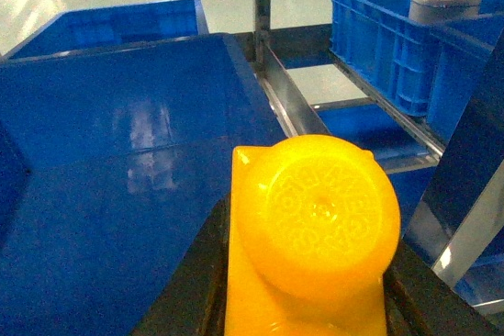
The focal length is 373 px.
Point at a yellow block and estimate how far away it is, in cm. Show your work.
Location: (315, 233)
Opposite edges: (230, 237), (396, 244)
Apparent size = √((396 − 230)² + (244 − 237)²) = 166 px
Physical size ≈ 3.1 cm
Distance from the camera = focal length × physical size ÷ apparent size = 373 × 3.1 ÷ 166 = 7.0 cm
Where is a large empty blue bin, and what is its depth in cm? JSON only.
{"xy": [90, 179], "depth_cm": 52.7}
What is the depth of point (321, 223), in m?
0.06
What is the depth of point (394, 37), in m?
0.66
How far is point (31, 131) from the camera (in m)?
0.52
